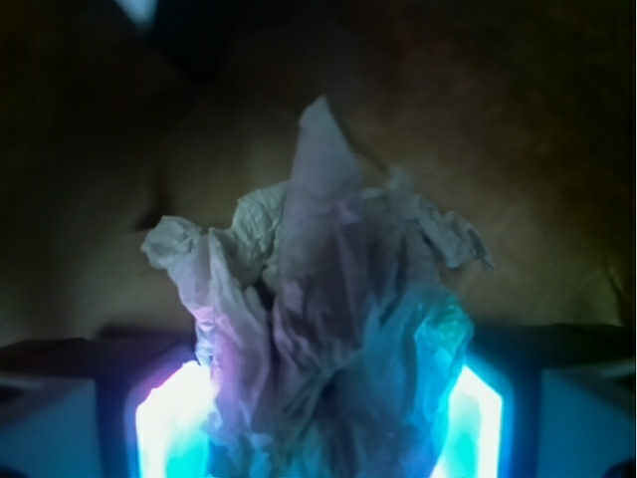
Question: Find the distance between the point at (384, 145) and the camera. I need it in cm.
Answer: 7.5 centimeters

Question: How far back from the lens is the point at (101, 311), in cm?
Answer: 7.5 centimeters

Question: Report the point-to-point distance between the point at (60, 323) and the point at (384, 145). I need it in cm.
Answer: 8.6 centimeters

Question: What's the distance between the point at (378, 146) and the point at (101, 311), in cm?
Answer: 7.5 centimeters

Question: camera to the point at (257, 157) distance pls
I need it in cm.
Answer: 7.6 centimeters

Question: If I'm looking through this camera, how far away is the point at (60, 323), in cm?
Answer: 7.3 centimeters

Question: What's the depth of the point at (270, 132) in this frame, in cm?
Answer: 7.5 centimeters

